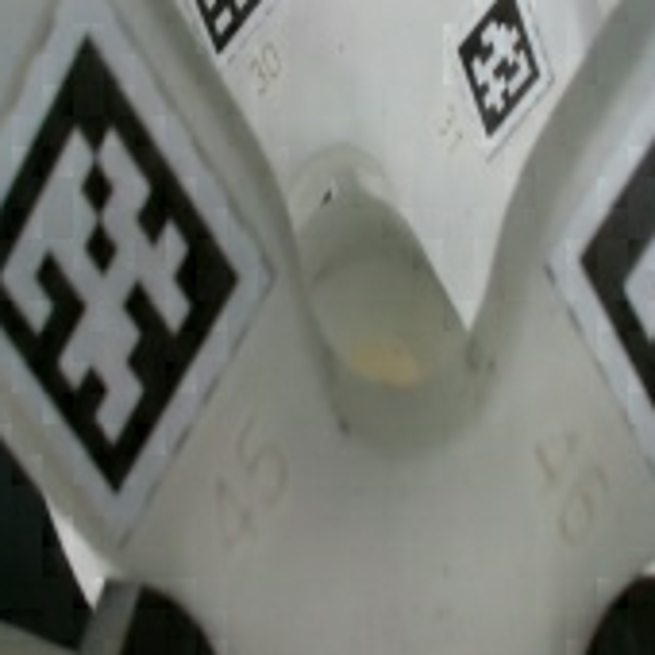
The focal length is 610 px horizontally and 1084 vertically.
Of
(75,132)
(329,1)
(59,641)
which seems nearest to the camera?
(75,132)

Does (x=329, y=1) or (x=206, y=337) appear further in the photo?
(x=329, y=1)

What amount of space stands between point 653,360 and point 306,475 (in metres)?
0.04

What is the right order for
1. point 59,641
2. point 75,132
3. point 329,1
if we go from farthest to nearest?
point 59,641 > point 329,1 > point 75,132

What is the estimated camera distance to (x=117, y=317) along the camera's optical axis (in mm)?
64

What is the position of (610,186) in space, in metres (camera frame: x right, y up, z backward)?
(0.029, 0.008, -0.061)

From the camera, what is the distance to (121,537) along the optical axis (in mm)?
71

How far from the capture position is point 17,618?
21.8cm

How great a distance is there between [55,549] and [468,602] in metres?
0.18

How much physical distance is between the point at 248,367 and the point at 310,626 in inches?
0.84

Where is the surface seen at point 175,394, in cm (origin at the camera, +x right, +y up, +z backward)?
(-1.6, -0.4, -6.6)

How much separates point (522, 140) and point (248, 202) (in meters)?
0.16

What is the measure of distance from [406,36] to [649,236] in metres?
0.14

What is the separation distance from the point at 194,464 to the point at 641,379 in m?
0.05

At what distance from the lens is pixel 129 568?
72mm

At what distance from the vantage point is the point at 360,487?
7.1cm

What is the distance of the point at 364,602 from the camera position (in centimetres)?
7.5

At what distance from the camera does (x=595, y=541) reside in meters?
0.07

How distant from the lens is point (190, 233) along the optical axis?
0.203 feet

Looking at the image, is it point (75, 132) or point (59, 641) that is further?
point (59, 641)

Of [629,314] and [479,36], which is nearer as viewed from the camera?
[629,314]

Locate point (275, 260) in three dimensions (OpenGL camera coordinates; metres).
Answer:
(-0.005, 0.004, -0.064)

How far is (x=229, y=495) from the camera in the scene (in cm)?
7.0
